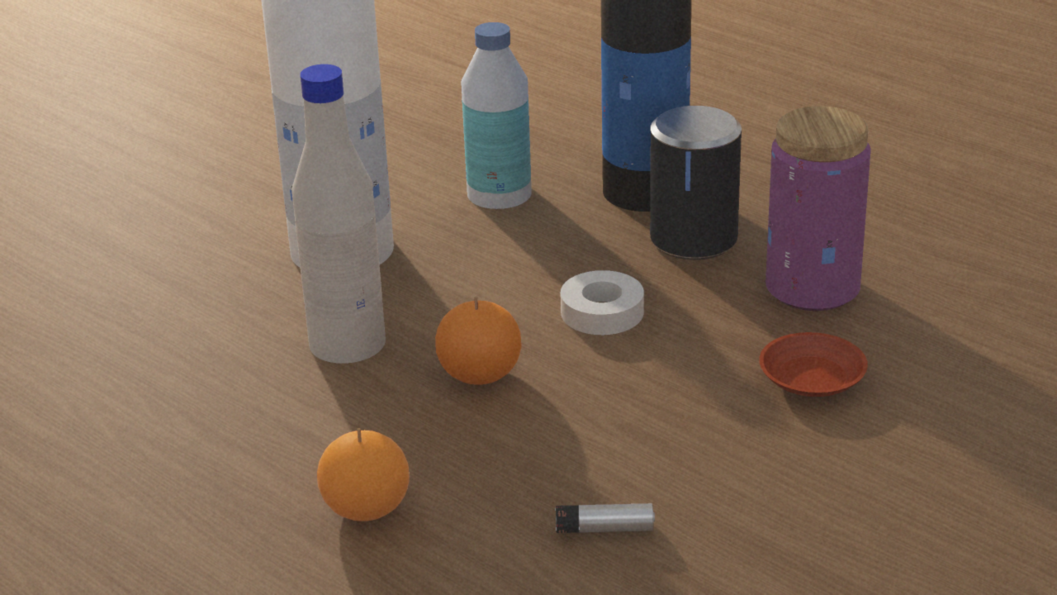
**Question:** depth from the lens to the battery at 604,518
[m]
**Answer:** Estimated at 1.2 meters.

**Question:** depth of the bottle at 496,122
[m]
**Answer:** Estimated at 1.6 meters.

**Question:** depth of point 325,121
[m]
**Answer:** Estimated at 1.3 meters.

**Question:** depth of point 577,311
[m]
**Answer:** Estimated at 1.4 meters.

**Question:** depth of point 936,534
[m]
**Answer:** Estimated at 1.2 meters.

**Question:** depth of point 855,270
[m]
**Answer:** Estimated at 1.5 meters.

